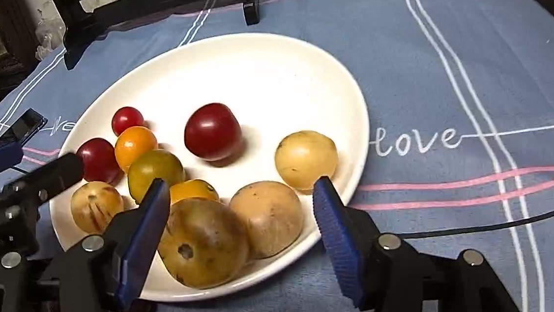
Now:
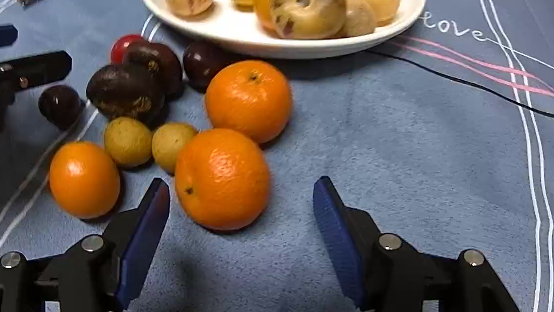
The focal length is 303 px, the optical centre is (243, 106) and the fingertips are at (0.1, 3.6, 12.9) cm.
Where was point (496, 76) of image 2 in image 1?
[479, 196]
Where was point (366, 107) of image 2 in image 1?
out of view
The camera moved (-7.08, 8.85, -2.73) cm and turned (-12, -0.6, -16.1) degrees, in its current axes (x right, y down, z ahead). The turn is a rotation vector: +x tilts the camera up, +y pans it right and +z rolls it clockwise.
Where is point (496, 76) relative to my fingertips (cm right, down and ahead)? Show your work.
Match in image 1: (479, 196)
Lens distortion: too large to triangulate
Estimated depth: about 17.7 cm
Right of the camera: about 20.2 cm
Down from the camera: about -2.4 cm
Offset = (right, down, depth) - fingertips = (20.2, -2.4, 17.7) - (0.1, 3.6, 12.9) = (20.1, -6.0, 4.8) cm
Is that point where the fingertips would close? no
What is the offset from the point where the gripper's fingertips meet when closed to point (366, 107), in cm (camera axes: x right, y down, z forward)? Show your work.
Match in image 1: out of view, so can't triangulate
Estimated depth: about 17.4 cm
Right of the camera: about 7.6 cm
Down from the camera: about 0.0 cm
Offset = (right, down, depth) - fingertips = (7.6, 0.0, 17.4) - (0.1, 3.6, 12.9) = (7.5, -3.6, 4.5) cm
Is that point where the fingertips would close? no
